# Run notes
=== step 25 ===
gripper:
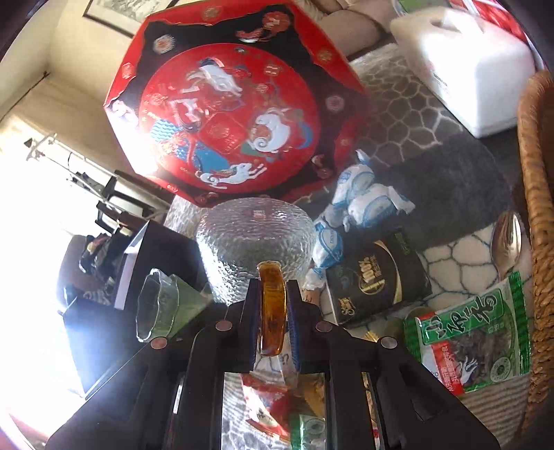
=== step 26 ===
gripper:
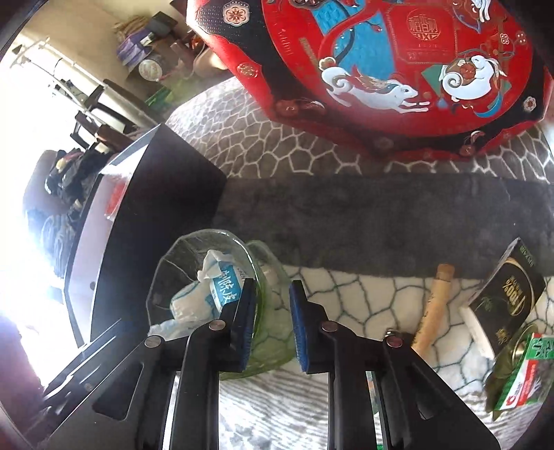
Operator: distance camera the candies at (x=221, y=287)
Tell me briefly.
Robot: Around 13.5 centimetres.
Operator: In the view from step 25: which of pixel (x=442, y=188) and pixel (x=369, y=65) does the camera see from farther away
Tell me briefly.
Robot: Pixel (x=369, y=65) is the more distant one.
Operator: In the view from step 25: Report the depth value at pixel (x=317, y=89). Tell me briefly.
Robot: That's 12.9 centimetres.
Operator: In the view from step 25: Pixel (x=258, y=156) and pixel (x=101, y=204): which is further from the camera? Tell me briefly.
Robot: Pixel (x=101, y=204), it's more distant.
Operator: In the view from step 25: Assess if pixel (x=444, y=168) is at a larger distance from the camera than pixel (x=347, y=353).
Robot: yes
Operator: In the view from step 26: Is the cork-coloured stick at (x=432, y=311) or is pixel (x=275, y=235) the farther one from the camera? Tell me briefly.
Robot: Pixel (x=275, y=235), it's more distant.
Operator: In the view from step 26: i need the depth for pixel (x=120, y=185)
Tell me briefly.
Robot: Roughly 35.4 centimetres.
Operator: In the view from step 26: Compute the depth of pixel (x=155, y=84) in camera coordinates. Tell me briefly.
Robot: Its depth is about 116.8 centimetres.
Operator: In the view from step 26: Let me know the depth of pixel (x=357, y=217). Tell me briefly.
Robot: I'd say 17.5 centimetres.
